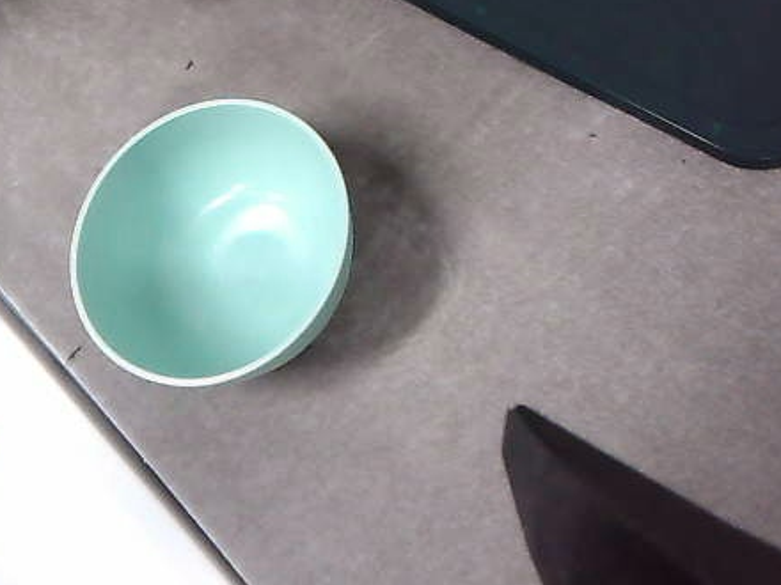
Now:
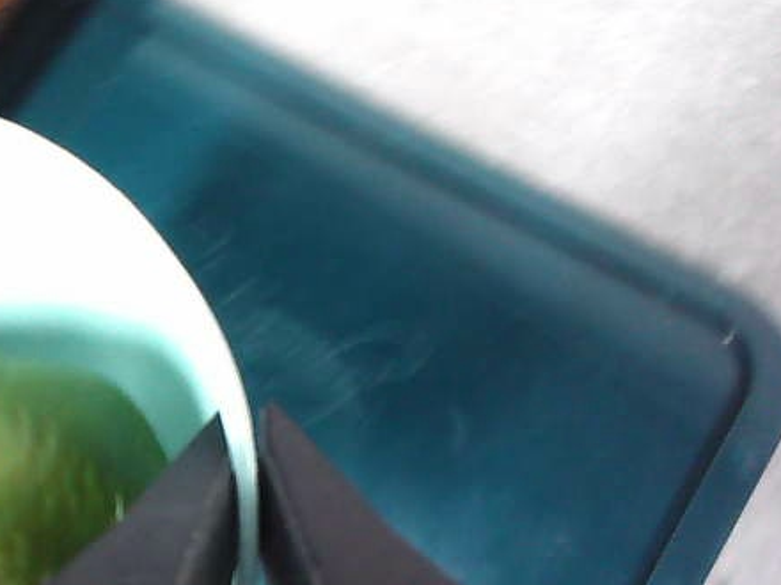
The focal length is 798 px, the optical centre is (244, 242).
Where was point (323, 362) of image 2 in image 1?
out of view
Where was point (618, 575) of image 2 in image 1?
out of view
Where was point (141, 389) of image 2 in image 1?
out of view
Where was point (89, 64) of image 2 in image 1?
out of view
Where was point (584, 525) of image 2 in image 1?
out of view
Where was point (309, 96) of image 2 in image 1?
out of view
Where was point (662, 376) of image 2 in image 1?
out of view
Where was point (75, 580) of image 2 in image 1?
on the gripper
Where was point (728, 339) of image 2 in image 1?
out of view
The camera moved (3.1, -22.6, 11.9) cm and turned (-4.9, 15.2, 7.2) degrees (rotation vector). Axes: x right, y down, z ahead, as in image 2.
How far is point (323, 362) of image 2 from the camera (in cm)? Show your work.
Match in image 1: out of view, so can't triangulate
Depth by eye: about 24.1 cm
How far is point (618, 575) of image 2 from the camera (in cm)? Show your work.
Match in image 1: out of view, so can't triangulate
Depth by eye: about 21.5 cm
